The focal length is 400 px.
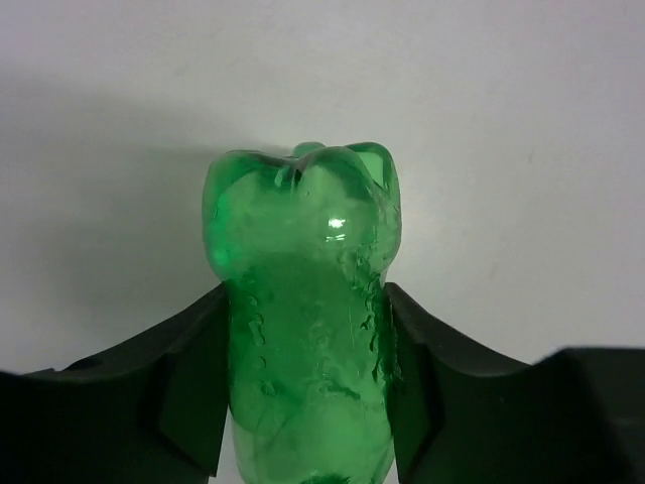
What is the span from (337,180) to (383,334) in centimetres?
4.5

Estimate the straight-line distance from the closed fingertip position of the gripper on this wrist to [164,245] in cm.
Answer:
6.2

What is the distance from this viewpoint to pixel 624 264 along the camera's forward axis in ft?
0.74

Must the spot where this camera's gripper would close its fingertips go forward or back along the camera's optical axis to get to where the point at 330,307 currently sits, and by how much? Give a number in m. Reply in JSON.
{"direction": "back", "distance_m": 0.043}

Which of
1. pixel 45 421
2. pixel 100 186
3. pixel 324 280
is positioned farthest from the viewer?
pixel 100 186

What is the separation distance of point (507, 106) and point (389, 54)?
6.6 centimetres

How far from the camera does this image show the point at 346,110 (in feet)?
0.56

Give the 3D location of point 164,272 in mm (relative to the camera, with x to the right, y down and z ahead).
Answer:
(-66, 10, 161)

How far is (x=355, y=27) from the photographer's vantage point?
0.17 meters

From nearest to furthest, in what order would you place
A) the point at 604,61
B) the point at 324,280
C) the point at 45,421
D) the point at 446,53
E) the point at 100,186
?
the point at 45,421 → the point at 324,280 → the point at 100,186 → the point at 446,53 → the point at 604,61

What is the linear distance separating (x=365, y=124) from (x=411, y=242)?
0.193ft

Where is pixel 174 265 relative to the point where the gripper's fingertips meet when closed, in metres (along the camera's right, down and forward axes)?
(-0.056, -0.009, 0.012)

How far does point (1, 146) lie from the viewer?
141 millimetres

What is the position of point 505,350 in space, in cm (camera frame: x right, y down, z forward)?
(9.7, 5.5, 21.1)

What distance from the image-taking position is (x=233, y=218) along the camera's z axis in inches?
4.25

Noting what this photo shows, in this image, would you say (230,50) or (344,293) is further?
(230,50)

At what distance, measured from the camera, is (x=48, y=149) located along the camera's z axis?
0.474 ft

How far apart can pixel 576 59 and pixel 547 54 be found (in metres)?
0.02

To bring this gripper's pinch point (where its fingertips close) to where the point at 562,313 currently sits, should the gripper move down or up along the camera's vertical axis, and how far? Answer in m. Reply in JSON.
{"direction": "down", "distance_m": 0.020}

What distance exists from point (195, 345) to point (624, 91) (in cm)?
25.1

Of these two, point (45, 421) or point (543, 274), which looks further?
point (543, 274)

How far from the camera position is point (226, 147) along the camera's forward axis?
16.1cm

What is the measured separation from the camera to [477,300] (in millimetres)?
202

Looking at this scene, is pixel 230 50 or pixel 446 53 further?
pixel 446 53

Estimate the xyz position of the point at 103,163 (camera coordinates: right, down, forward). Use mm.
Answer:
(-85, -32, 150)

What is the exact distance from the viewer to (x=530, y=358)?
216 mm

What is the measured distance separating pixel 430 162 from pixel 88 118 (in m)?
0.14
